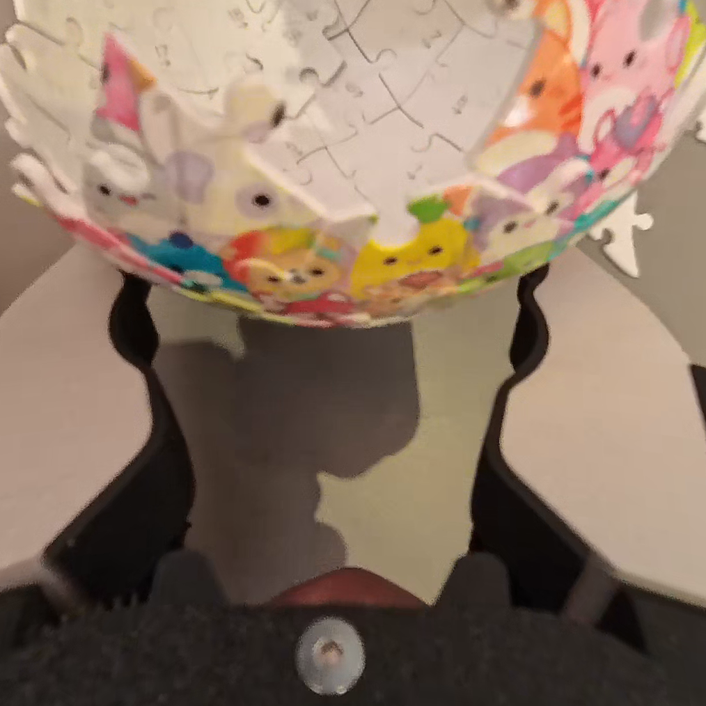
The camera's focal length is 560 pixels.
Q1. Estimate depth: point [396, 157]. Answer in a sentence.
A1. Point [396, 157] sits 2.5 in from the camera.

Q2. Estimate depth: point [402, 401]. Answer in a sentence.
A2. Point [402, 401] sits 7.1 in from the camera.

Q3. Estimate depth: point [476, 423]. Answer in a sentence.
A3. Point [476, 423] sits 7.3 in from the camera.

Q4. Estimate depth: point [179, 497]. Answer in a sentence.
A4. Point [179, 497] sits 3.2 in from the camera.

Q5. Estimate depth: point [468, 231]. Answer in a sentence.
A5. Point [468, 231] sits 2.5 in from the camera.

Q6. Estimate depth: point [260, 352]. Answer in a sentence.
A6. Point [260, 352] sits 6.7 in from the camera.

